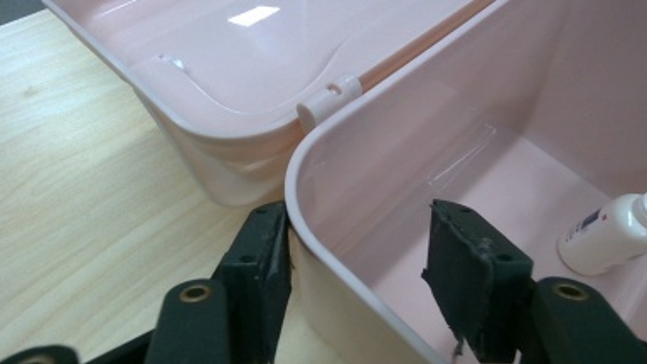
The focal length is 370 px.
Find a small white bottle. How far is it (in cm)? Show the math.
Position in the image: (620, 231)
Edges: (615, 200), (639, 255)
Span in the image = √((639 − 615)² + (255 − 200)²) = 60 px
Real span ≈ 3.1 cm
Depth = focal length × real span ÷ span in the image = 370 × 3.1 ÷ 60 = 19.1 cm
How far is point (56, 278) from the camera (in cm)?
20.2
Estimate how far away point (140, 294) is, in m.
0.202
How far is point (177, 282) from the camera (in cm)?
20.7
